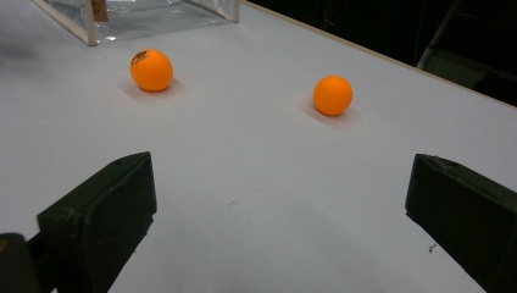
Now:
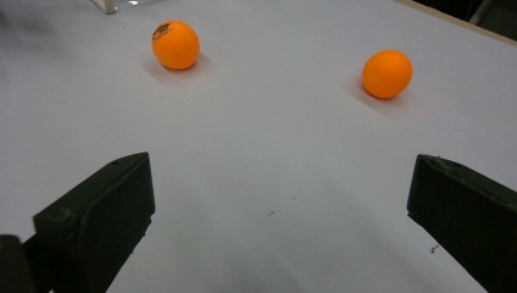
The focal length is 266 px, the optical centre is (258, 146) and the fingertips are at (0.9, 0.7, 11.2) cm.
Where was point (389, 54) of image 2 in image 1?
[333, 79]
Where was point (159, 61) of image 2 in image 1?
[136, 84]
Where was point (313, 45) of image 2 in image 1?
[272, 74]
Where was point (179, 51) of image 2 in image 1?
[154, 75]
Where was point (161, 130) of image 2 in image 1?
[137, 139]
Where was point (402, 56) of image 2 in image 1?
[344, 81]
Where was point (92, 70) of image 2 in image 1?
[72, 90]
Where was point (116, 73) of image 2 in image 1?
[95, 93]
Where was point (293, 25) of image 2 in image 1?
[255, 58]
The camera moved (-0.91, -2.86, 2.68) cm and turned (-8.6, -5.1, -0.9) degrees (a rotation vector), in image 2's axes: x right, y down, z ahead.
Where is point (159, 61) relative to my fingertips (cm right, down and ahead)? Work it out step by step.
Same point in image 1: (136, 84)
Lens distortion: small
Without the rotation = (136, 84) rotated by (8.6, 5.1, 0.9) degrees = (160, 41)
Parallax in y = 41 - 61 = -20 px
Pixels from centre = 41 - 146 = -105 px
Depth = (focal length × move down - pixels from centre × move ahead) / parallax = (266 × (-2.86) - (-105) × 2.68) / (-20) = (-760.76 - (-281.4)) / (-20) = -479.36 / (-20) = 24.0 cm
Right of the camera = (x - centre x) × depth / focal length = (159 - 258) × 24.0 / 266 = -8.9 cm
Down from the camera = (y - centre y) × depth / focal length = (61 - 146) × 24.0 / 266 = -7.7 cm
Offset = (right, down, depth) - fingertips = (-8.9, -7.7, 24.0) - (0.9, 0.7, 11.2) = (-9.8, -8.4, 12.8) cm
Would closing now pinch that exact spot? no
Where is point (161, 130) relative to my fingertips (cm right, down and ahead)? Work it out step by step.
Same point in image 1: (137, 139)
Lens distortion: small
Without the rotation = (137, 139) rotated by (8.6, 5.1, 0.9) degrees = (163, 98)
Parallax in y = 98 - 130 = -32 px
Pixels from centre = 98 - 146 = -48 px
Depth = (focal length × move down - pixels from centre × move ahead) / parallax = (266 × (-2.86) - (-48) × 2.68) / (-32) = (-760.76 - (-128.64)) / (-32) = -632.12 / (-32) = 19.8 cm
Right of the camera = (x - centre x) × depth / focal length = (161 - 258) × 19.8 / 266 = -7.2 cm
Down from the camera = (y - centre y) × depth / focal length = (130 - 146) × 19.8 / 266 = -1.2 cm
Offset = (right, down, depth) - fingertips = (-7.2, -1.2, 19.8) - (0.9, 0.7, 11.2) = (-8.1, -1.9, 8.6) cm
Would closing now pinch that exact spot? no
